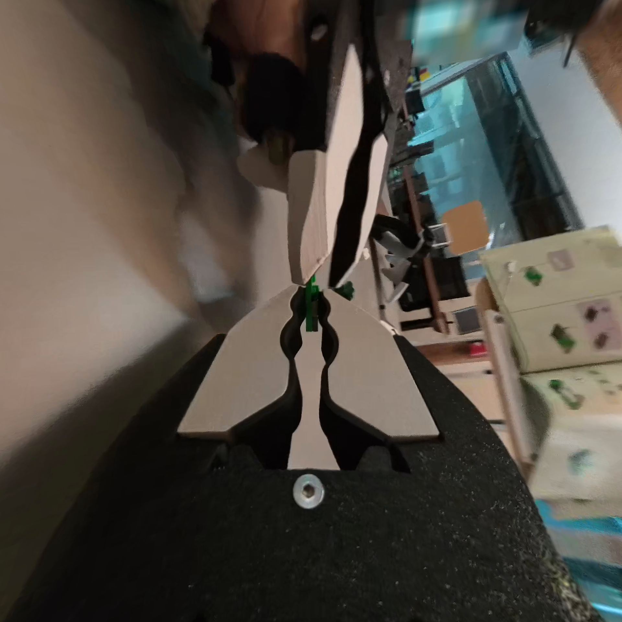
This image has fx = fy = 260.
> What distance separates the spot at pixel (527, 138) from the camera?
about 3.8 m
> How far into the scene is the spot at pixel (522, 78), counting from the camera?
about 3.9 m
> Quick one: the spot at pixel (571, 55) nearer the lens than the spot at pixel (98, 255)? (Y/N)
N
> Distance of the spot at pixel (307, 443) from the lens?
about 0.2 m
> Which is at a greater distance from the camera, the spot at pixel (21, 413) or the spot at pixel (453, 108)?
the spot at pixel (453, 108)
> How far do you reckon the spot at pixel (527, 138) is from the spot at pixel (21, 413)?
about 5.5 m
